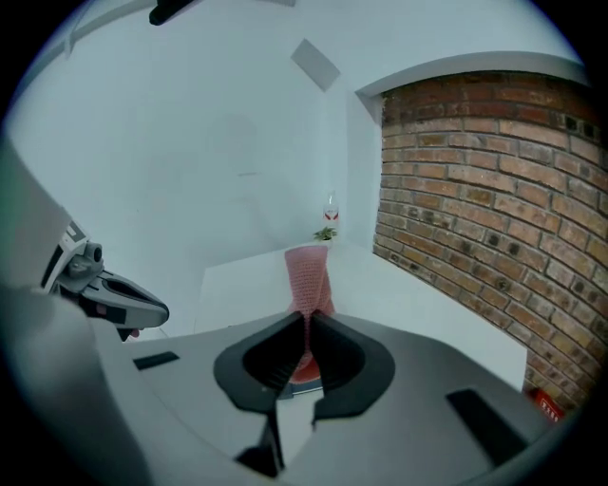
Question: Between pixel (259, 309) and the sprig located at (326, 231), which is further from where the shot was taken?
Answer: the sprig located at (326, 231)

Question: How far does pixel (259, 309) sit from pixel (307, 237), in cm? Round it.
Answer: 46 cm

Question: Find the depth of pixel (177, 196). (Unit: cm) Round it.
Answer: 41 cm

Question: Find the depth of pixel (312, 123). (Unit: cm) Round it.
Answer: 54 cm

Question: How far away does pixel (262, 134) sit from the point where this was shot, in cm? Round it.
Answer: 48 cm

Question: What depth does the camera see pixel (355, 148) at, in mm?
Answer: 529 mm

